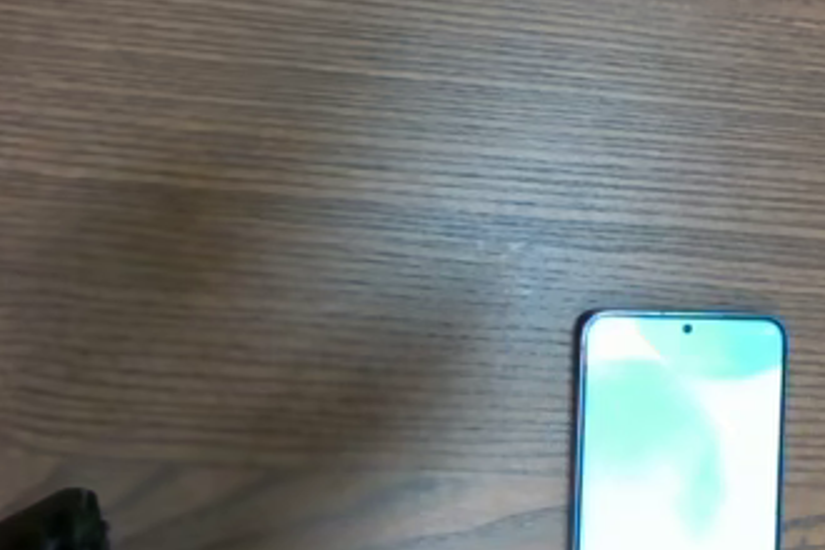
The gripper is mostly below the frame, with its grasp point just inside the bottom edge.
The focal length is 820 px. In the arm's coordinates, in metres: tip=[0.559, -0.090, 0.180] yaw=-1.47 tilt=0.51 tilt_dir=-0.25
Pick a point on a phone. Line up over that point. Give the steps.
Phone: pixel (681, 371)
Where the gripper would land: (395, 355)
Gap right in the image ≈ 0.097 m
Gap up in the image ≈ -0.006 m
Image right, in the arm's axes = (cos(yaw), sin(yaw)) = (cos(-1.47), sin(-1.47)) = (0.101, -0.995)
Image up, in the arm's axes = (-sin(yaw), cos(yaw)) = (0.995, 0.101)
Move = gap right * image right + gap up * image up = 0.097 * (0.101, -0.995) + (-0.006) * (0.995, 0.101) = (0.004, -0.097) m
Target = tip + move = (0.559, -0.090) + (0.004, -0.097) = (0.563, -0.187) m
Distance to move = sqrt(0.004^2 + (-0.097)^2) = 0.097 m
Already lined up (within 0.02 m)? 0.097 >= 0.02, so no
